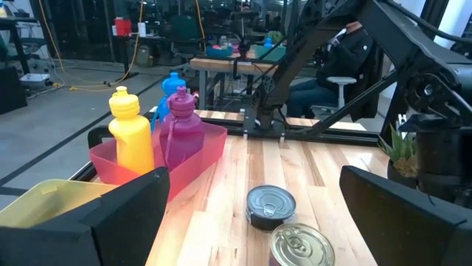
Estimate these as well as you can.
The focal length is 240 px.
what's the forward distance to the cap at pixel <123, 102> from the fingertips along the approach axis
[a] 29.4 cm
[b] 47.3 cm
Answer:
a
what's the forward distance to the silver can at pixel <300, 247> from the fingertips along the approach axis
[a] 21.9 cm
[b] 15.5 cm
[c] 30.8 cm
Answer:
b
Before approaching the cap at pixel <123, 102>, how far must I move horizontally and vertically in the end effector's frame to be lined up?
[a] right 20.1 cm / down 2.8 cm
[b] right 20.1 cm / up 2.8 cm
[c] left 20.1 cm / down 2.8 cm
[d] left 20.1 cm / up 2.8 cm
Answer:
c
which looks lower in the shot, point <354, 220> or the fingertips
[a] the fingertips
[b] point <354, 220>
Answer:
b
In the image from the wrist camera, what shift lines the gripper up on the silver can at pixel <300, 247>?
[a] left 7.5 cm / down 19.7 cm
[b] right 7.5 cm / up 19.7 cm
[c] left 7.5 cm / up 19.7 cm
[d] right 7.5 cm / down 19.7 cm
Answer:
d
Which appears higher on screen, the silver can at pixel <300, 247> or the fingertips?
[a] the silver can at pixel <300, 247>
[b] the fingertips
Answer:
b
